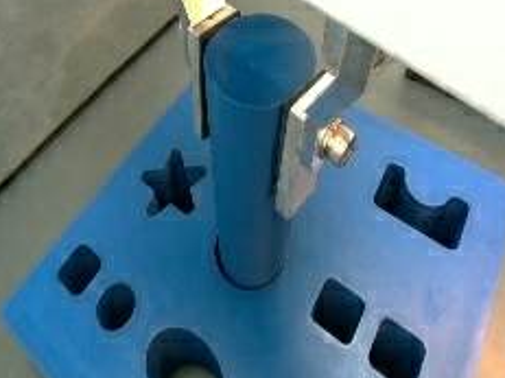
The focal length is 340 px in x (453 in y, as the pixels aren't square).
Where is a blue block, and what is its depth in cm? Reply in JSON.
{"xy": [359, 359], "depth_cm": 17.1}
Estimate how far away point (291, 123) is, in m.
0.114
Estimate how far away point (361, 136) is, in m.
0.237
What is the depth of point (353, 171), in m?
0.224
